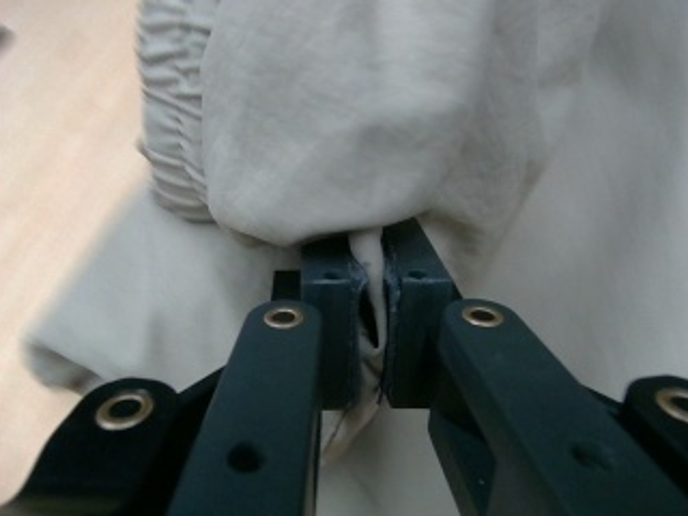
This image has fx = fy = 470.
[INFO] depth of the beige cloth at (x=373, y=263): 3.7 inches
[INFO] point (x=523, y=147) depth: 4.6 inches
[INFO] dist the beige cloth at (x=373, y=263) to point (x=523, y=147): 2.1 inches
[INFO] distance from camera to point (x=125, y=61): 10.8 inches
